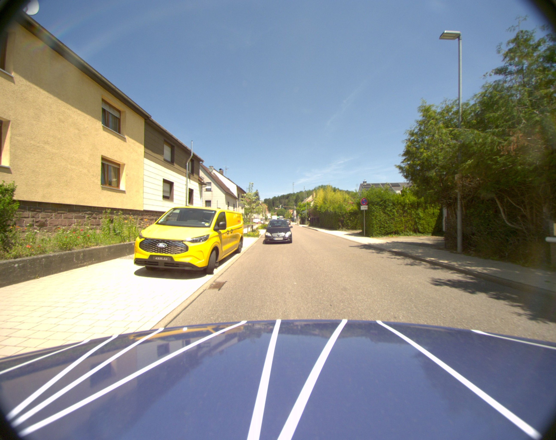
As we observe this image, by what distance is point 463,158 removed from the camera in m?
6.13

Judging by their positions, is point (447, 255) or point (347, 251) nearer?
point (447, 255)

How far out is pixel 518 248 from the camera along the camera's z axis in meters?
5.73

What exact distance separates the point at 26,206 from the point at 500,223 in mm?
15103

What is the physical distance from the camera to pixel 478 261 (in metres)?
6.45

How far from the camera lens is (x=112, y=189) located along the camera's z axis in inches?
396

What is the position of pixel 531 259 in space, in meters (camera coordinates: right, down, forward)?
(6.93, 1.02, 5.36)

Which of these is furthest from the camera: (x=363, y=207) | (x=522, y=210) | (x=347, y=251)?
(x=363, y=207)

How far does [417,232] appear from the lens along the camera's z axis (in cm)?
1400

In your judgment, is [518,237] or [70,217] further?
[70,217]

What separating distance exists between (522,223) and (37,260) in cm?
1348

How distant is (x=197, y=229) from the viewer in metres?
5.68

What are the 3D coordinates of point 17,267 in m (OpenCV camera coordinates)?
(-5.70, 0.98, 4.25)

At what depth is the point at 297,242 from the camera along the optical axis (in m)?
14.1

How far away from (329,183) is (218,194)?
17459 mm

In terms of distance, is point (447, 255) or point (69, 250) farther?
point (447, 255)

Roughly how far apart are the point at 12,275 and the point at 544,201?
12.7 meters

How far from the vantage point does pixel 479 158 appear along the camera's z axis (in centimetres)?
574

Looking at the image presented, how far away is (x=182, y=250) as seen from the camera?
4684mm

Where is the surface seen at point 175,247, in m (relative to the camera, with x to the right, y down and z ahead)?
(-2.47, 0.60, 4.63)

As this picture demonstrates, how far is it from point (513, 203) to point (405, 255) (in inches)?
131

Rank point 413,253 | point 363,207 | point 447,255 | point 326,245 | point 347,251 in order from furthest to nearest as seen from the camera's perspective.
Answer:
point 363,207 → point 326,245 → point 347,251 → point 413,253 → point 447,255

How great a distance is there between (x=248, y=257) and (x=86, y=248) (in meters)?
5.45
